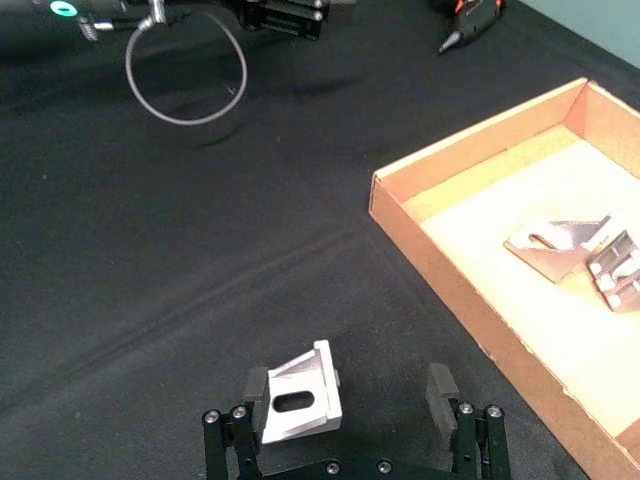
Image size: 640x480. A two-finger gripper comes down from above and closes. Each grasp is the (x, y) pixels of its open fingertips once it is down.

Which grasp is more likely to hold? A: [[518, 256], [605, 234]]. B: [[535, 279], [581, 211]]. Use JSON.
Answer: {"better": "B", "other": "blocked"}

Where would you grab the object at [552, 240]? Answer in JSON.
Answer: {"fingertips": [[528, 280], [594, 214]]}

